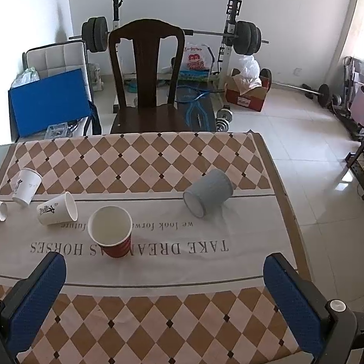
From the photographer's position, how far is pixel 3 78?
0.911 m

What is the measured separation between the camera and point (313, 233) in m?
1.413

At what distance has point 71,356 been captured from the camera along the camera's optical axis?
35.2cm

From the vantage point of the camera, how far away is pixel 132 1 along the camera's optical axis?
1717 millimetres

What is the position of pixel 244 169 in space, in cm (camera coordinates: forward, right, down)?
(71.1, 19.0, -3.8)

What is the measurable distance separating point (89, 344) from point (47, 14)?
201.7 centimetres

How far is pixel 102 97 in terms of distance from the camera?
2197mm

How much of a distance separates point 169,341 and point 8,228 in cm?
49.9

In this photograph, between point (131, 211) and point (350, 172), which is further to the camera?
point (350, 172)

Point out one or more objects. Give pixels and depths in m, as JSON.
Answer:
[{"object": "grey cup", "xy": [206, 192], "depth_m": 0.550}, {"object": "red cup", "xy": [110, 232], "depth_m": 0.468}]

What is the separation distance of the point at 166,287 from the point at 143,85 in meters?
1.171

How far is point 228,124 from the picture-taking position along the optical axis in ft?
6.163

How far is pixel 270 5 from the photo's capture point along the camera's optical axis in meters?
1.795

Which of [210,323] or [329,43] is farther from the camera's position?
[329,43]

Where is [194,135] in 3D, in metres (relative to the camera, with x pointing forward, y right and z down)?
(0.782, 0.041, -0.152)

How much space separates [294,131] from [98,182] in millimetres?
2025

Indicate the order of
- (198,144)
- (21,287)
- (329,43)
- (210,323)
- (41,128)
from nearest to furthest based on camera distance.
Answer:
(21,287) → (210,323) → (198,144) → (41,128) → (329,43)

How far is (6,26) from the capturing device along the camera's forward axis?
0.797 meters
